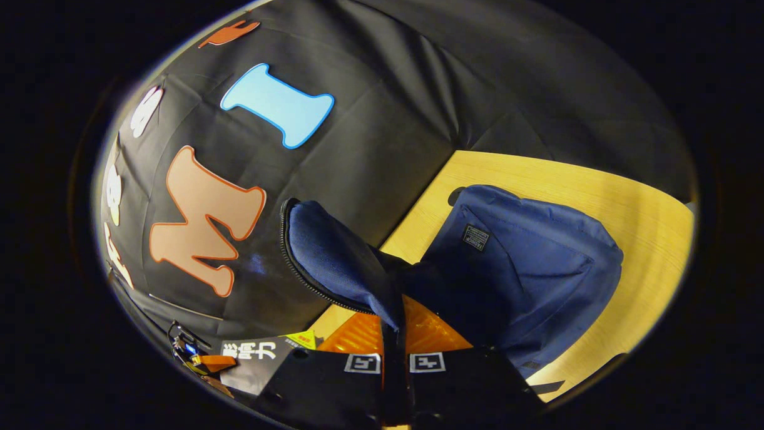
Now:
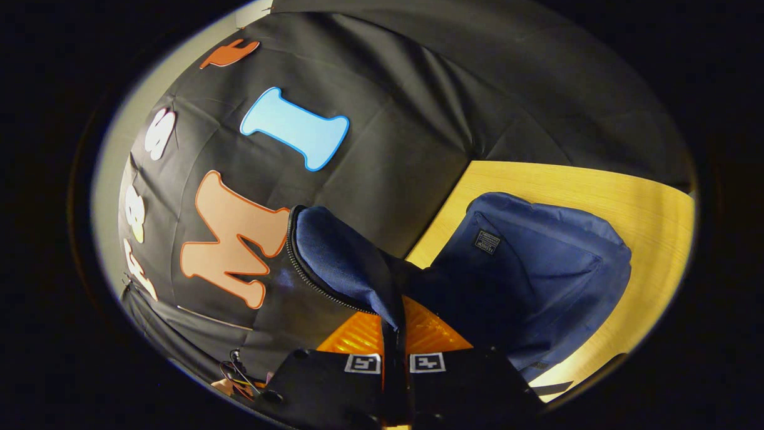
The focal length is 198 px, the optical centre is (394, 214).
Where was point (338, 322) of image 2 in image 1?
[313, 313]
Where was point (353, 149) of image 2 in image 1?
[334, 129]
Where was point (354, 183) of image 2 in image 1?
[332, 164]
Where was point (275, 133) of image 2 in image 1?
[255, 109]
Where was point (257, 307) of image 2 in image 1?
[226, 295]
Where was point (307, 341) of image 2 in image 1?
[279, 331]
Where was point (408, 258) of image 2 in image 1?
[384, 247]
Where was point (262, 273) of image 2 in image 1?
[231, 258]
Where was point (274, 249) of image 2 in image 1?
[243, 231]
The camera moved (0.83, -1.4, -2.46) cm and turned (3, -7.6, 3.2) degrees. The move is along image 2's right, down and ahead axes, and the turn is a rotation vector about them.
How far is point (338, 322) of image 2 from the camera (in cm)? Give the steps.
Match in image 1: (313, 313)
Lens distortion: too large to triangulate
Estimated depth ≈ 55.8 cm
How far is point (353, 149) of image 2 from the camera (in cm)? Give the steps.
Match in image 1: (334, 129)
Lens distortion: too large to triangulate
Estimated depth ≈ 43.8 cm
